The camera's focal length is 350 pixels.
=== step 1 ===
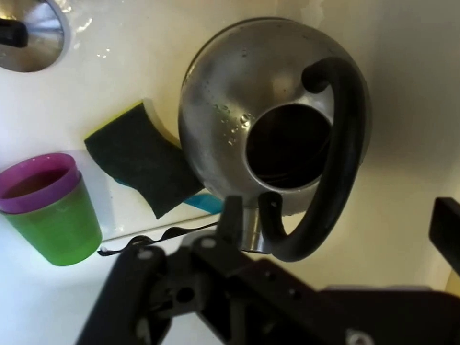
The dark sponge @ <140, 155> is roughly 7 centimeters across.
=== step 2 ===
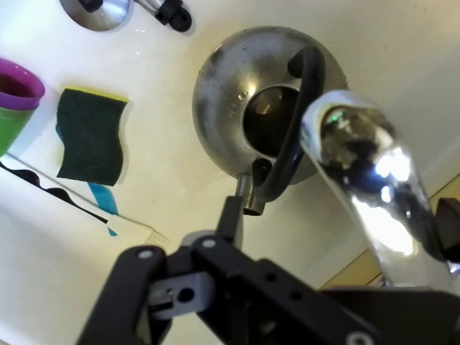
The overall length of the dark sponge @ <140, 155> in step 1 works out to 11 centimeters.
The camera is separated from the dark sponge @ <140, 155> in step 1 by 37 centimeters.
